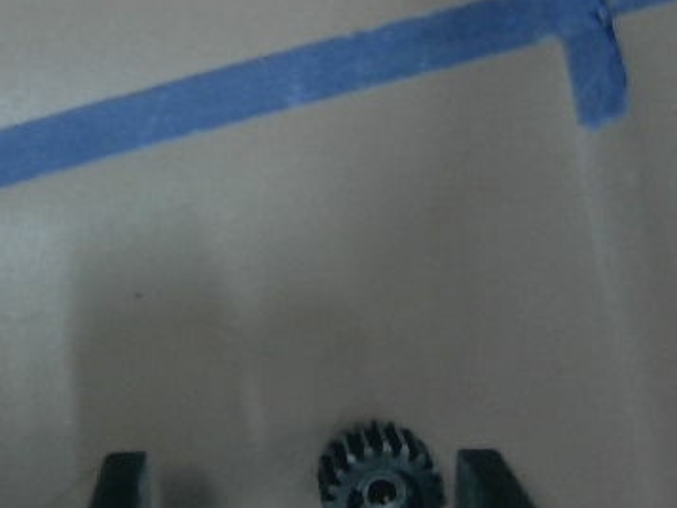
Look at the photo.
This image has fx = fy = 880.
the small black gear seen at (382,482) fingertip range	15 millimetres
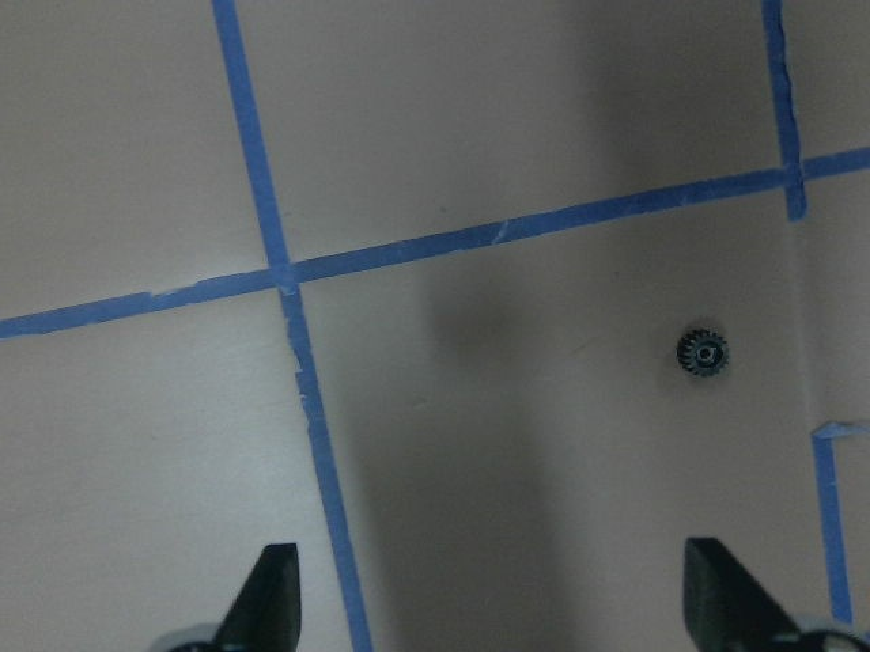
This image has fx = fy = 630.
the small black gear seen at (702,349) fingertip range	186 millimetres
